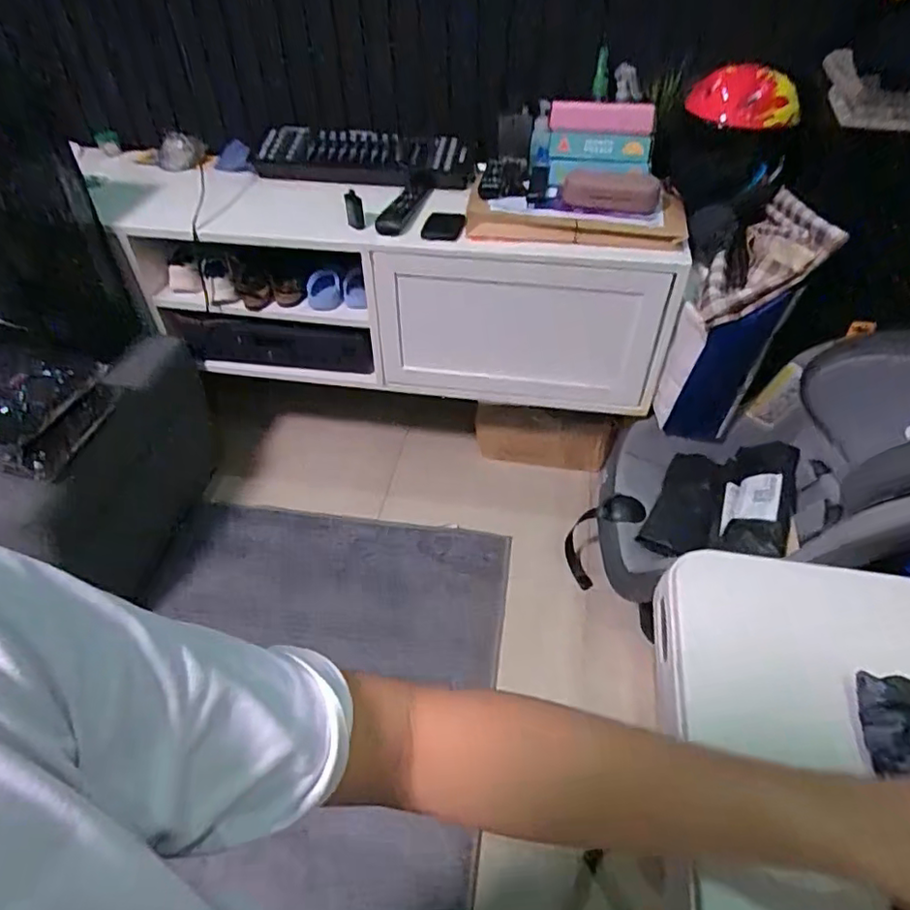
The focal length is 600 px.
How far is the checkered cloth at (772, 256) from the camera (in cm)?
102.0
